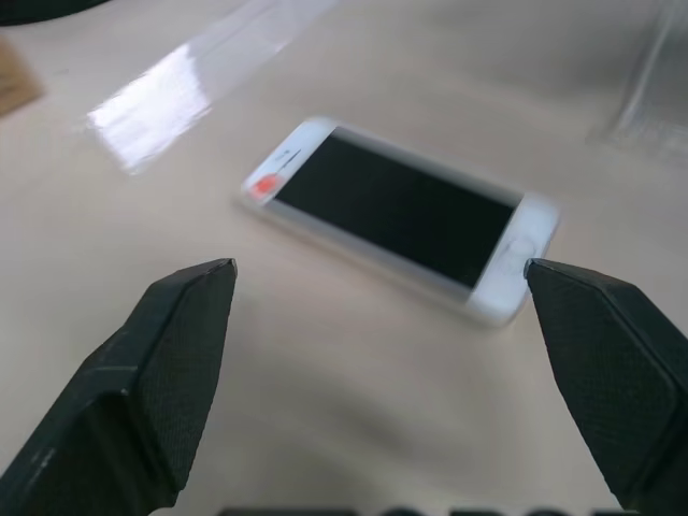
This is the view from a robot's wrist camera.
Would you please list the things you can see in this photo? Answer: There is a white phone with a dark screen, a shiny clear strip, part of a clear object, a brown item at the edge, a pale surface and two dark gripper fingers.
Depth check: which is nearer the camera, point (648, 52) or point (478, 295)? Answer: point (478, 295)
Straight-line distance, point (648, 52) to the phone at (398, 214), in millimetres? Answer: 162 mm
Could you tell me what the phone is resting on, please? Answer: The phone is resting on a pale, beige tabletop.
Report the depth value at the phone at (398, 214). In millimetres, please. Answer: 156 mm
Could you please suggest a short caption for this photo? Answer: Gripper reaching toward a white phone
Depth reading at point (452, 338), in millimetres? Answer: 130 mm
